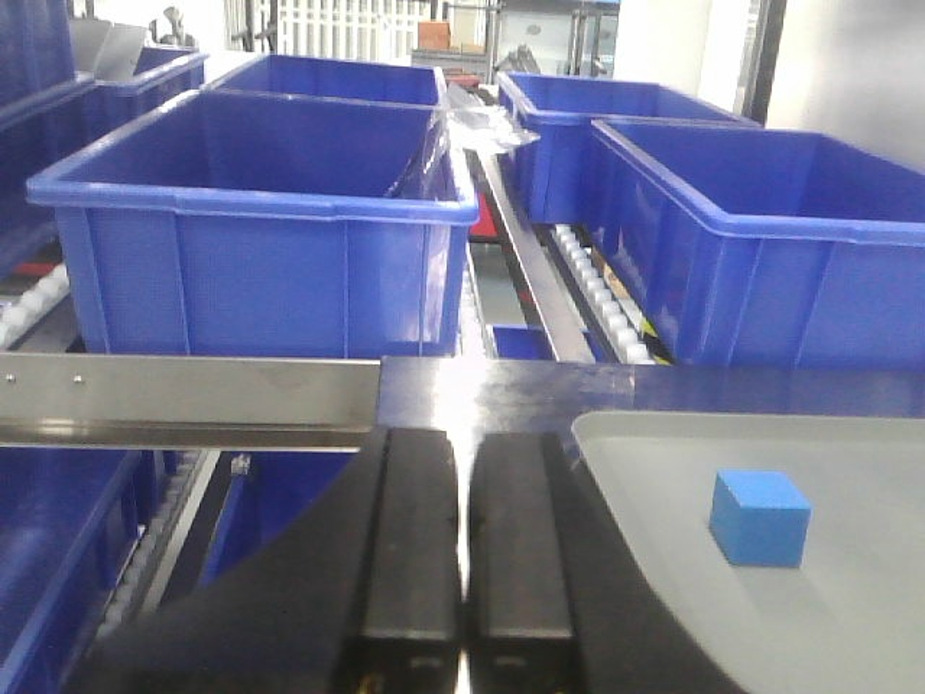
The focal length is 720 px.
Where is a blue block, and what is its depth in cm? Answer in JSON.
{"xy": [759, 516], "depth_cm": 34.9}
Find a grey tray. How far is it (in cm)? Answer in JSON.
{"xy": [836, 622], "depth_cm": 33.3}
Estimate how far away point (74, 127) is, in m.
0.873
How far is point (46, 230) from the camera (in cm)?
80.2
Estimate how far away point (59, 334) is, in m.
0.625
